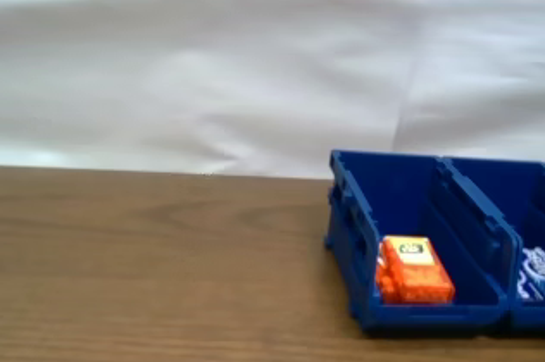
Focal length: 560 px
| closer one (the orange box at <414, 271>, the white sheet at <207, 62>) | orange box |
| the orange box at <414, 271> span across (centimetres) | 4.2 |
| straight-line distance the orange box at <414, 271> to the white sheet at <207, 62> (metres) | 0.309 |
